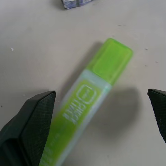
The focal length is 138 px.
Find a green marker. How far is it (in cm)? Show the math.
Position in the image: (86, 103)
Endpoints: (65, 94), (94, 113)
Span in pixels = sqrt((94 - 65)^2 + (113 - 94)^2) = 35 px
Actual span: about 2.7 cm
Distance from the camera = focal length * actual span / span in pixels = 138 * 2.7 / 35 = 10.6 cm
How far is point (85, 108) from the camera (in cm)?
10.0
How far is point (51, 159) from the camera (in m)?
0.09
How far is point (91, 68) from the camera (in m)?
0.11
